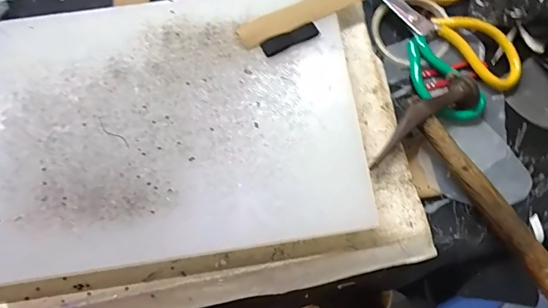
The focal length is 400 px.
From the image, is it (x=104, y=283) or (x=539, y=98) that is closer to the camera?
(x=104, y=283)

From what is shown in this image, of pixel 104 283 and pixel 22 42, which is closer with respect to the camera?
pixel 104 283

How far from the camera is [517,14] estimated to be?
1.348ft

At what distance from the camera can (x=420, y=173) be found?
37.1 centimetres

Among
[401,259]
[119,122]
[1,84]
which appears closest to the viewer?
[401,259]

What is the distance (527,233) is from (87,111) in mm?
417

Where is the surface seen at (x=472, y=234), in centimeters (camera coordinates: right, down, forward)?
(18.7, 7.6, 35.5)

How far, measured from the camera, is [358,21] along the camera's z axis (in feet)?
1.367

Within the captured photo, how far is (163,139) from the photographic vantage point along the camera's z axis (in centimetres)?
37.0

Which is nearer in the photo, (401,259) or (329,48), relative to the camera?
(401,259)

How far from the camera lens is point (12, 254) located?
34.7 centimetres

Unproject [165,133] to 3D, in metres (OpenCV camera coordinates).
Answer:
(-0.097, -0.018, 0.371)

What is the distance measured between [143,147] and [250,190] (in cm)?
10.6

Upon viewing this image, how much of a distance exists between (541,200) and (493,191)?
60 mm

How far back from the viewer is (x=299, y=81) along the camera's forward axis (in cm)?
37.2

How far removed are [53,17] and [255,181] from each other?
277mm

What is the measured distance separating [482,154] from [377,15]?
0.620 ft

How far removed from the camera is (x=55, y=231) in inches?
13.75

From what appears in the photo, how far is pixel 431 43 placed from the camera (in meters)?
0.420

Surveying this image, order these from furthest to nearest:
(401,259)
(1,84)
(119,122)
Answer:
(1,84), (119,122), (401,259)

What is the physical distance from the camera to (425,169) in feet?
1.224

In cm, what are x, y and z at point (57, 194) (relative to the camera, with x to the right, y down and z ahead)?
(-18.7, 3.6, 36.2)

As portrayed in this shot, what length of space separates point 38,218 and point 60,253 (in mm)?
38
